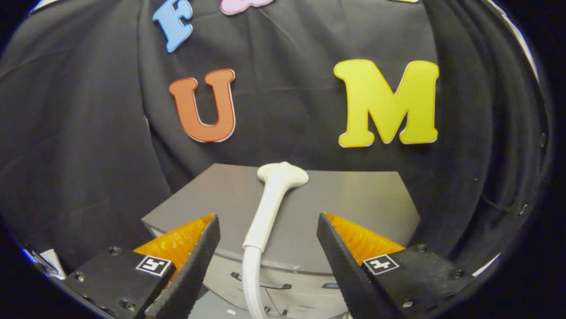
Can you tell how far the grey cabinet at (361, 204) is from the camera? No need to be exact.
approx. 33 centimetres
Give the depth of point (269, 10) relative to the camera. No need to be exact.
approx. 45 centimetres
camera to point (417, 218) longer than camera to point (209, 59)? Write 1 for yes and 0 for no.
0
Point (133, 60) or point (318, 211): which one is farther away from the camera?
point (133, 60)
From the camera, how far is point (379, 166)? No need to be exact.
approx. 59 centimetres
